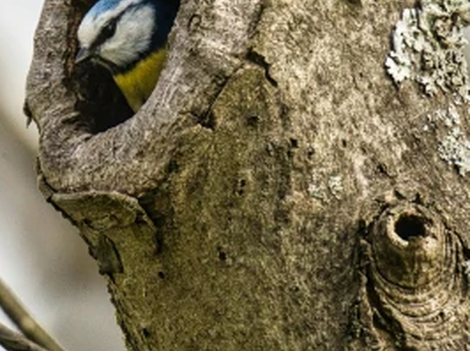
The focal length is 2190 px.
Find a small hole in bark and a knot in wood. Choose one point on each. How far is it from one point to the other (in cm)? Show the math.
Small hole in bark: pixel (110, 44), depth ≈ 74.5 cm
Knot in wood: pixel (414, 263), depth ≈ 60.0 cm
Difference in the image plane ≈ 9.3 cm
Depth difference = 74.5 - 60.0 = 14.5 cm
Total distance = sqrt(difference in the image plane^2 + depth difference^2) = sqrt(9.3^2 + 14.5^2) = 17.2 cm
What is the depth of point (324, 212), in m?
0.610
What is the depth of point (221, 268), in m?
0.610
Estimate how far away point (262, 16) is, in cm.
62.0
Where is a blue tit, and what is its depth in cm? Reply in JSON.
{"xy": [129, 39], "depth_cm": 75.1}
